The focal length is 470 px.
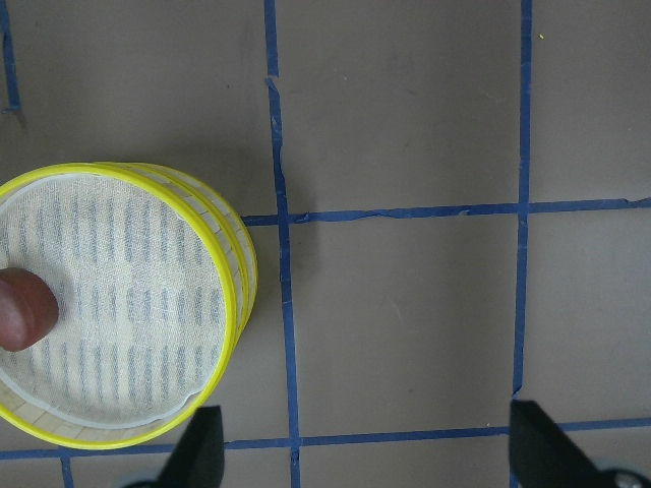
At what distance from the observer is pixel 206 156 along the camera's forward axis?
44.9 cm

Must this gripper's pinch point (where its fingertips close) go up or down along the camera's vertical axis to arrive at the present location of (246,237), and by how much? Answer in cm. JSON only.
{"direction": "up", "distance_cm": 6.4}

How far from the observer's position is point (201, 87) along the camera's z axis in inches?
17.28

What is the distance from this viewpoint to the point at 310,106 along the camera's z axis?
444mm

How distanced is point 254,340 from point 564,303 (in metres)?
0.317

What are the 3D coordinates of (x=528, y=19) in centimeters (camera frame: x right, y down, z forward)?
(18.5, -20.7, 43.5)

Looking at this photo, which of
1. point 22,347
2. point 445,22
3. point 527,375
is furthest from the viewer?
point 527,375

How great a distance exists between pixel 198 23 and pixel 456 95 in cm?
24.6

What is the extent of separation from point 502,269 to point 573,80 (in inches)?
7.50

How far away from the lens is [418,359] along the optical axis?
488 millimetres

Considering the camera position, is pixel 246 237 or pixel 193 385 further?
pixel 246 237

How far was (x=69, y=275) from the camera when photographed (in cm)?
37.9

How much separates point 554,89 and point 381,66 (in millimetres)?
165

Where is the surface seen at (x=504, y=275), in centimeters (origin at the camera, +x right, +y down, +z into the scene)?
(17.7, 3.1, 47.5)

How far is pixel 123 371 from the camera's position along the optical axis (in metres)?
0.391

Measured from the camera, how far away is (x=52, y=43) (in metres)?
0.430

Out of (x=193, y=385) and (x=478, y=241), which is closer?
(x=193, y=385)

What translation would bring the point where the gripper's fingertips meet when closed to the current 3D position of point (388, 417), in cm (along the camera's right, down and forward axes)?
(5.2, 12.5, 33.8)

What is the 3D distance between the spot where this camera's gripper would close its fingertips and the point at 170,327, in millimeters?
266

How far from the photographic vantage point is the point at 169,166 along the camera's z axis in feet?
1.477

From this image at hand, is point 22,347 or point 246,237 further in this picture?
point 246,237

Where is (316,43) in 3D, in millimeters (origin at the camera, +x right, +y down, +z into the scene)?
(-10, -185, 434)

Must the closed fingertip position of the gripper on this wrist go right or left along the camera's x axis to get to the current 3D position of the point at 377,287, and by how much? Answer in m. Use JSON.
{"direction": "right", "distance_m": 0.039}

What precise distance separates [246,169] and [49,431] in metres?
0.274

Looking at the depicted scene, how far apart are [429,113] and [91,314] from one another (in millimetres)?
346

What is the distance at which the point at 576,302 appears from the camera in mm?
481

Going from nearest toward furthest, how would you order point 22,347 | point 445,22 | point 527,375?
point 22,347, point 445,22, point 527,375
